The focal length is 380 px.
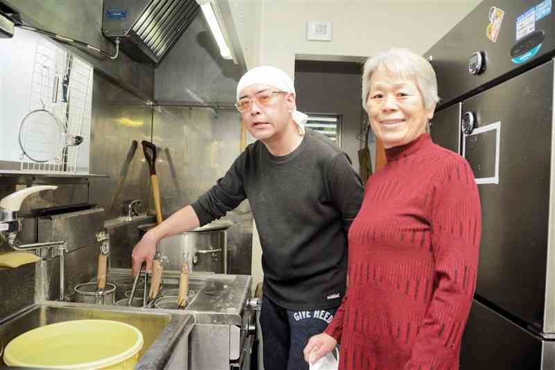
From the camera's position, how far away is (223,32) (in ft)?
5.10

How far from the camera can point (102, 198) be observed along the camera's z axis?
5.80 ft

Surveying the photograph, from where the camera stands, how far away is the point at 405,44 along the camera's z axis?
247 centimetres

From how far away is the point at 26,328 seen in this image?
110cm

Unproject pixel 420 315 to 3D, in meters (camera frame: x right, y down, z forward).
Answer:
(0.28, 0.26, 0.74)

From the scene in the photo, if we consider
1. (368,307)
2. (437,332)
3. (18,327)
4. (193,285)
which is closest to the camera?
(437,332)

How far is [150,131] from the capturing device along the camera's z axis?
2408mm

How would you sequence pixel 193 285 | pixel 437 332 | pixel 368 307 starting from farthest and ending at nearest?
pixel 193 285, pixel 368 307, pixel 437 332

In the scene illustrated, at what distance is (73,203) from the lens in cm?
146

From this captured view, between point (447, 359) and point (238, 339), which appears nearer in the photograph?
point (447, 359)

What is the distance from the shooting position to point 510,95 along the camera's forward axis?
108cm

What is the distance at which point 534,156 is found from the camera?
38.0 inches

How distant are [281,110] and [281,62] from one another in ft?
4.68

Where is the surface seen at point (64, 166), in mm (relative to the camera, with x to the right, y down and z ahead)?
(-762, -66, 1353)

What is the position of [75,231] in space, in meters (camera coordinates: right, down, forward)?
(-0.71, 0.16, 1.32)

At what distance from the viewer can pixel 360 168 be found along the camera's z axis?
3.95 meters

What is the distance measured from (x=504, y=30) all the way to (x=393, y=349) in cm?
96

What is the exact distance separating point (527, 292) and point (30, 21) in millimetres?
1608

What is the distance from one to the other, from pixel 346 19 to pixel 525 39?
1.64 m

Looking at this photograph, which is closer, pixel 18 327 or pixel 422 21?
pixel 18 327

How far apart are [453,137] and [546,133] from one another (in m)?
0.53

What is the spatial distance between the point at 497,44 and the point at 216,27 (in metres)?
1.01

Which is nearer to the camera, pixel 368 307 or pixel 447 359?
pixel 447 359
